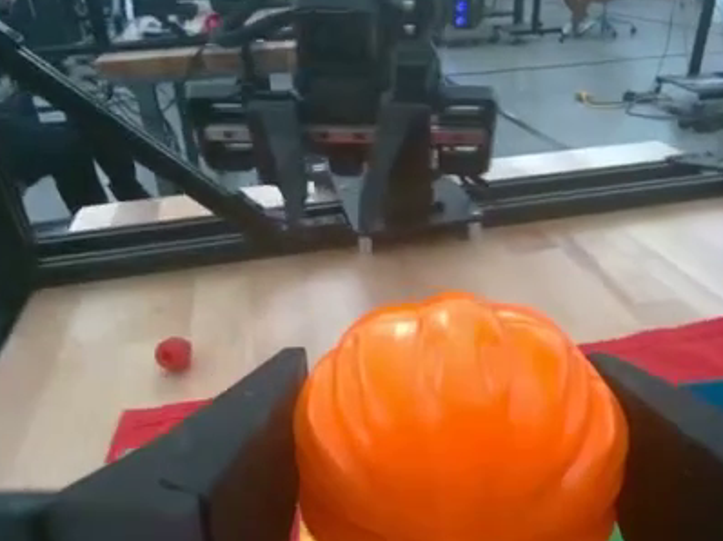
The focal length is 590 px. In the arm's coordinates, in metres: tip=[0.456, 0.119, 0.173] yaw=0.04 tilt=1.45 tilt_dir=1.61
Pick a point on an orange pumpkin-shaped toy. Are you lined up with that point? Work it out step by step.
Orange pumpkin-shaped toy: pixel (462, 440)
Where the gripper would land if it went straight down: (443, 392)
Error right in the image ≈ 0.001 m
Error up in the image ≈ -0.027 m
Image right, in the arm's axes = (cos(yaw), sin(yaw)) = (cos(0.04), sin(0.04)) = (0.999, 0.040)
Image up, in the arm's axes = (-sin(yaw), cos(yaw)) = (-0.040, 0.999)
Move = error right × image right + error up × image up = 0.001 × (0.999, 0.040) + (-0.027) × (-0.040, 0.999) = (0.002, -0.027) m
Target = tip + move = (0.456, 0.119) + (0.002, -0.027) = (0.458, 0.092) m
Length of the move = √(0.002² + (-0.027)²) = 0.027 m
Lined up (within 0.02 m)? 0.027 ≥ 0.02, so no
